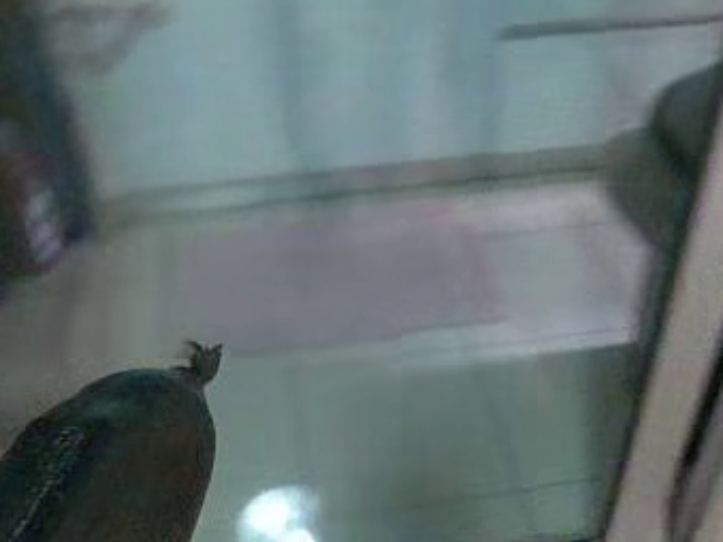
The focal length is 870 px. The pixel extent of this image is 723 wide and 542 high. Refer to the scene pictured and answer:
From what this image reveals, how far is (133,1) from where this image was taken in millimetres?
557

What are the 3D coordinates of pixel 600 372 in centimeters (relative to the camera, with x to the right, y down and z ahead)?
(23.0, 9.8, 82.2)

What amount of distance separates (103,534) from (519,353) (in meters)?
0.763

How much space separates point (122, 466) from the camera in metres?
0.076

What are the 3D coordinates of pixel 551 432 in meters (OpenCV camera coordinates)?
(0.191, 0.163, 0.860)

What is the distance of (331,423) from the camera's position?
2.732 ft

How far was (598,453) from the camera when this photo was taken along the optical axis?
0.881 meters

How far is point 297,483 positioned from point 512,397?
228mm

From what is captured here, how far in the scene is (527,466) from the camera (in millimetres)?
881

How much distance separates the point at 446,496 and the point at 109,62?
1.782 ft

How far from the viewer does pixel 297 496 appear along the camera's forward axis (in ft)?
2.817

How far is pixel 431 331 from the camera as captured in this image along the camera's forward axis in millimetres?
812

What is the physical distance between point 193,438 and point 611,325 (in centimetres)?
74.4

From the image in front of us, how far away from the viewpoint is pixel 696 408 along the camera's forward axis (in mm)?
822

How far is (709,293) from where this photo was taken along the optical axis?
72.5 centimetres

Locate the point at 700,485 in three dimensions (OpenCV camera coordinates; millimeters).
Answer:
(361, 228, 896)
